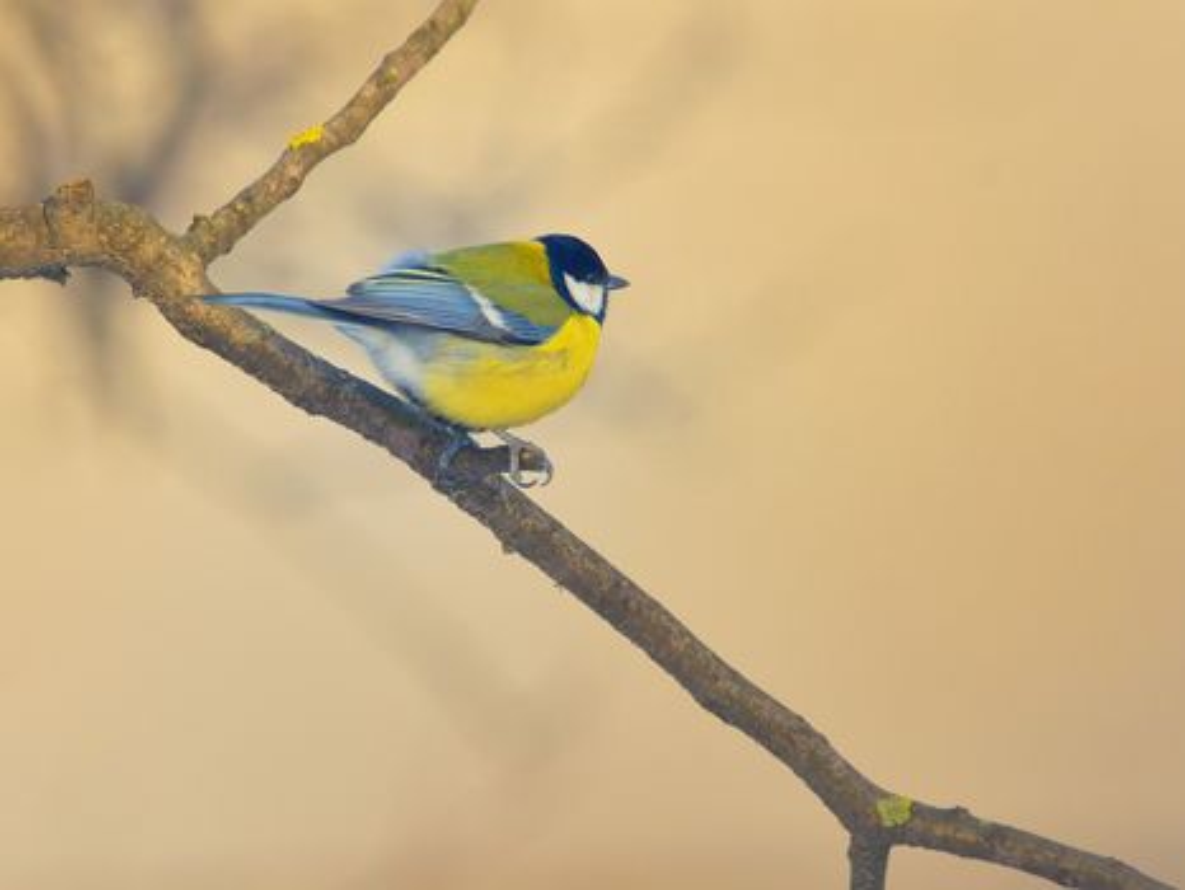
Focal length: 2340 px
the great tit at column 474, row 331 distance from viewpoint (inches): 28.9
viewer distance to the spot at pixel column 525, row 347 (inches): 29.3
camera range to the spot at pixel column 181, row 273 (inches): 24.6
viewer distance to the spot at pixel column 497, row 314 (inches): 29.7
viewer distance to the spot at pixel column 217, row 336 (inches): 25.0
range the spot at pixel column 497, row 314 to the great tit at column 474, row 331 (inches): 0.8
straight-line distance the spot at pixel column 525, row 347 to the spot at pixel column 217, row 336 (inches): 5.3
